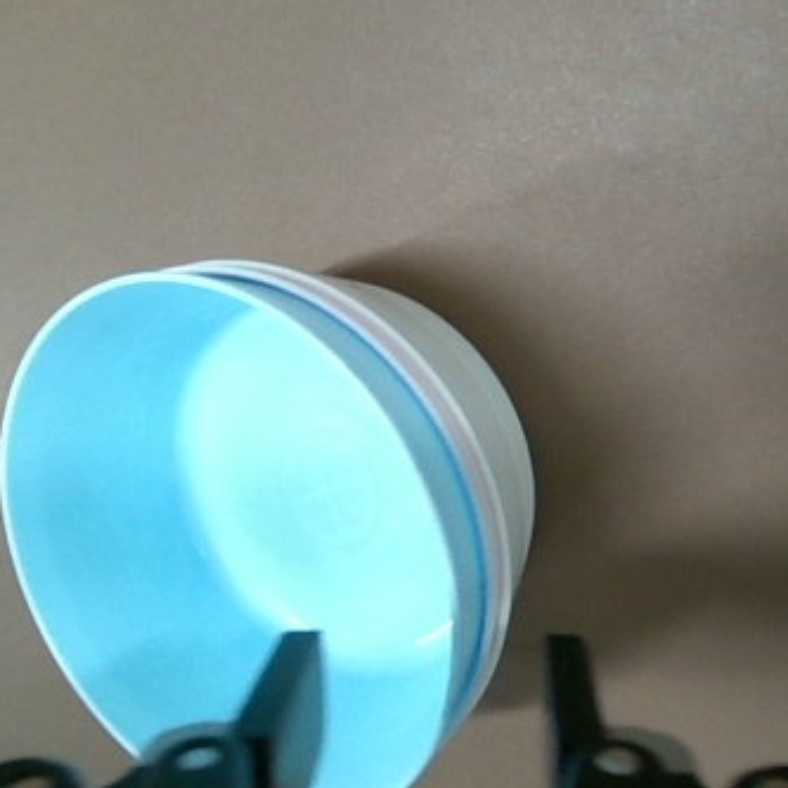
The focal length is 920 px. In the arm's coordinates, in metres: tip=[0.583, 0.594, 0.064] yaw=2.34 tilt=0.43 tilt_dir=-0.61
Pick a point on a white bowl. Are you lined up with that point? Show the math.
White bowl: at (472, 405)
Going straight down, the gripper lands at: (455, 665)
Error right in the image ≈ -0.008 m
Error up in the image ≈ 0.043 m
Image right, in the arm's axes = (cos(yaw), sin(yaw)) = (cos(2.34), sin(2.34)) = (-0.696, 0.718)
Image up, in the arm's axes = (-sin(yaw), cos(yaw)) = (-0.718, -0.696)
Move = error right × image right + error up × image up = -0.008 × (-0.696, 0.718) + 0.043 × (-0.718, -0.696) = (-0.025, -0.036) m
New position = tip + move = (0.583, 0.594) + (-0.025, -0.036) = (0.558, 0.558) m
Length of the move = √((-0.025)² + (-0.036)²) = 0.044 m
Lined up (within 0.02 m)? 0.044 ≥ 0.02, so no
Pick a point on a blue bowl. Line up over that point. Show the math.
Blue bowl: at (207, 519)
Going straight down, the gripper lands at: (455, 665)
Error right in the image ≈ -0.091 m
Error up in the image ≈ 0.002 m
Image right, in the arm's axes = (cos(yaw), sin(yaw)) = (cos(2.34), sin(2.34)) = (-0.696, 0.718)
Image up, in the arm's axes = (-sin(yaw), cos(yaw)) = (-0.718, -0.696)
Move = error right × image right + error up × image up = -0.091 × (-0.696, 0.718) + 0.002 × (-0.718, -0.696) = (0.062, -0.067) m
New position = tip + move = (0.583, 0.594) + (0.062, -0.067) = (0.645, 0.527) m
Length of the move = √(0.062² + (-0.067)²) = 0.091 m
Lined up before moving (within 0.02 m)? 0.091 ≥ 0.02, so no
